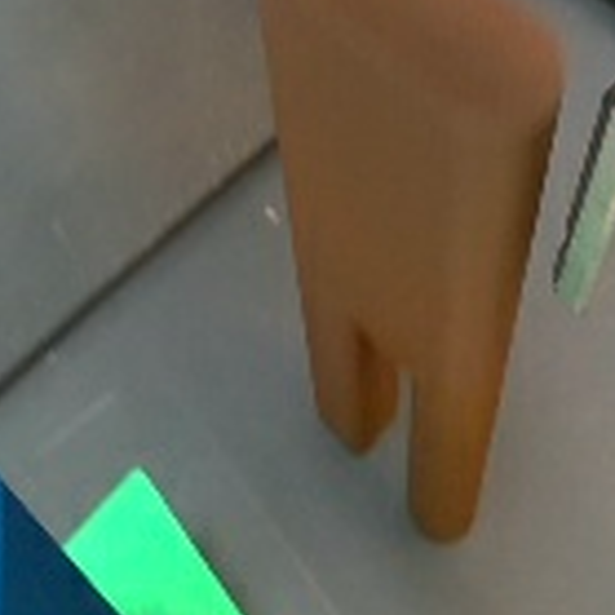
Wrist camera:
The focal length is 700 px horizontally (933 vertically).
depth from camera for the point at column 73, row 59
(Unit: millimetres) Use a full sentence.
The z-distance from the camera to the point at column 73, row 59 is 266 mm.
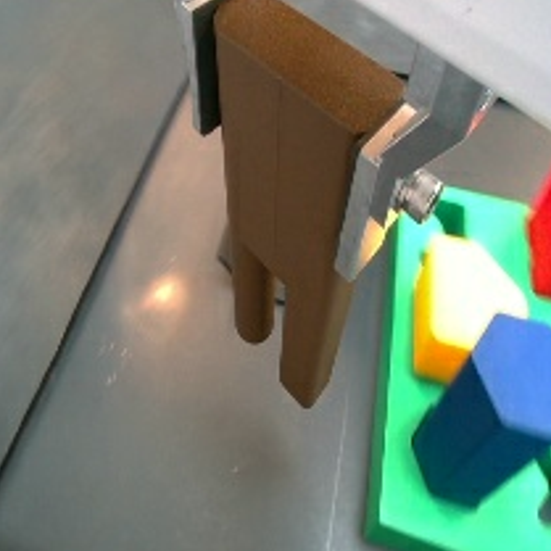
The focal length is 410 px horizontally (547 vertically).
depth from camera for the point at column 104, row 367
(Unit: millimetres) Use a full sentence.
The z-distance from the camera to the point at column 104, row 367 is 355 mm.
